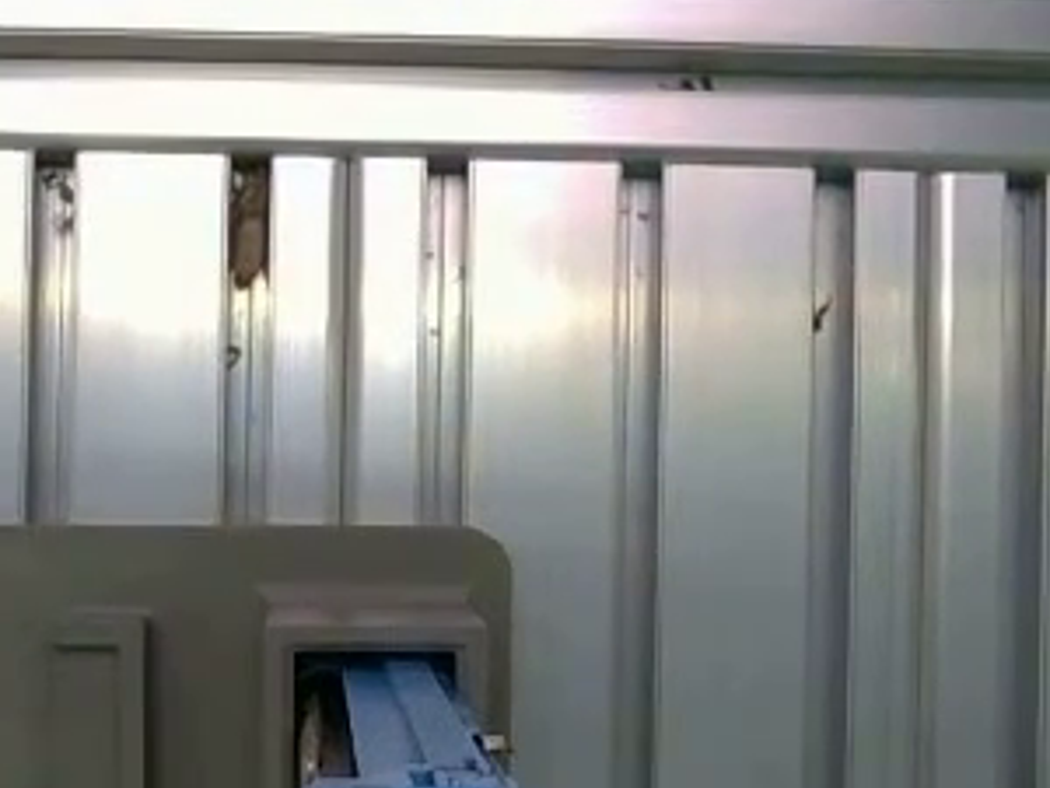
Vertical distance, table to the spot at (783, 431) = 0 mm.
